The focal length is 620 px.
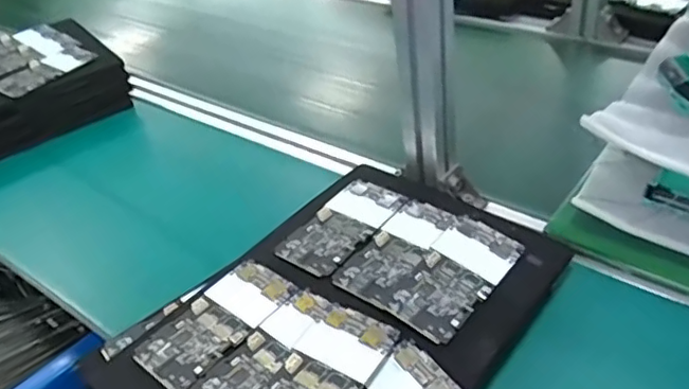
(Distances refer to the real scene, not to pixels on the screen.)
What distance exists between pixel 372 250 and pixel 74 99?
54.7 centimetres

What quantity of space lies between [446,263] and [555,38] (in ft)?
1.97

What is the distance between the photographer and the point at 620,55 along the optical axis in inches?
36.92

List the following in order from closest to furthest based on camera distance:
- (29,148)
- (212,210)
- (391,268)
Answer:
(391,268), (212,210), (29,148)

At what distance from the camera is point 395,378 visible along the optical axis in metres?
0.47

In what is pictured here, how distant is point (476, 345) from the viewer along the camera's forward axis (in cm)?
48.1

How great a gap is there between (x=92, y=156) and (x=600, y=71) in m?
0.74

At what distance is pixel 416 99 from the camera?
59.1 centimetres

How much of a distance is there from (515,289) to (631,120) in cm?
21.7

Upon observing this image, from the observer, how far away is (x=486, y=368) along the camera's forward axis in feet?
1.54

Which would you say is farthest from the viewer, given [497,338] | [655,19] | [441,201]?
[655,19]

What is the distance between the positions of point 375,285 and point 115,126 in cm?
54.3

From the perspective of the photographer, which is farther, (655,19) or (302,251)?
(655,19)

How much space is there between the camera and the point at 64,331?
2.401ft

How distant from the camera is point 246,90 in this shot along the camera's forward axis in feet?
3.40

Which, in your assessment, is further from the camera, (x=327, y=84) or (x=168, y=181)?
(x=327, y=84)

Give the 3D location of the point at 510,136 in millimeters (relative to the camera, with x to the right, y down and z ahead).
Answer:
(247, -87, 911)

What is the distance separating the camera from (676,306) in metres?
0.54

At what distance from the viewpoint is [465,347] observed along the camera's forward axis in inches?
18.92

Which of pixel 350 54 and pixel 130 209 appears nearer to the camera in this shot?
pixel 130 209

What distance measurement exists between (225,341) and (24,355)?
0.34 m

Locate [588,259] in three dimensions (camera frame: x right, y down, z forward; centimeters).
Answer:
(23.1, 6.1, 57.9)

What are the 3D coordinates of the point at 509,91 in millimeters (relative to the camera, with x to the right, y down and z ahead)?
(241, -150, 891)
